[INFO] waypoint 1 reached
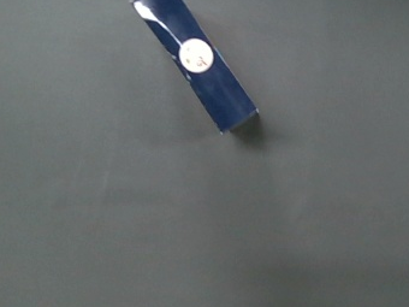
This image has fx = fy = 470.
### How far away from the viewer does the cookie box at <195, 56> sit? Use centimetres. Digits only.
46.7

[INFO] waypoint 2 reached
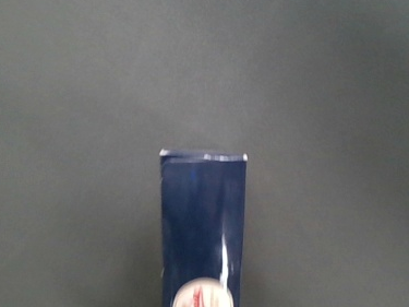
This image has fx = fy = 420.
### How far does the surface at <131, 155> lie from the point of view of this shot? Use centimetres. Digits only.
33.2

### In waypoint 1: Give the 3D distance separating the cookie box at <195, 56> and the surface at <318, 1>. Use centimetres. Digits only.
20.3

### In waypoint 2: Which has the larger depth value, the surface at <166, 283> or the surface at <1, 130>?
surface at <1, 130>

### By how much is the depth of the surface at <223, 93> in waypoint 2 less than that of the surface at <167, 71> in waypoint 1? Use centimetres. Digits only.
26.1

